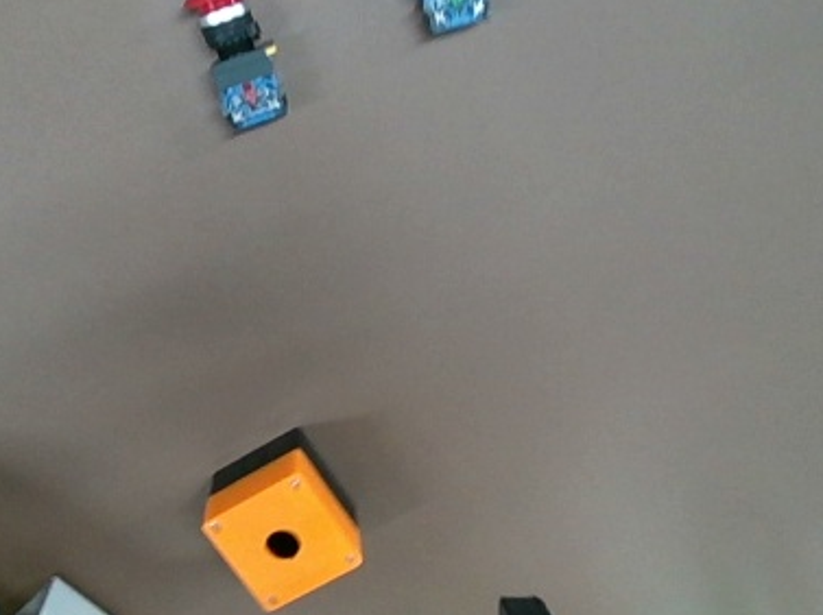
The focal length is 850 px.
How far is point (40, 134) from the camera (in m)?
0.505
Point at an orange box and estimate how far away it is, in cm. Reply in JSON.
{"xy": [280, 522], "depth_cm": 52.0}
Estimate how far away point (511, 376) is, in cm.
55.8
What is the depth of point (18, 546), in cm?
59.8
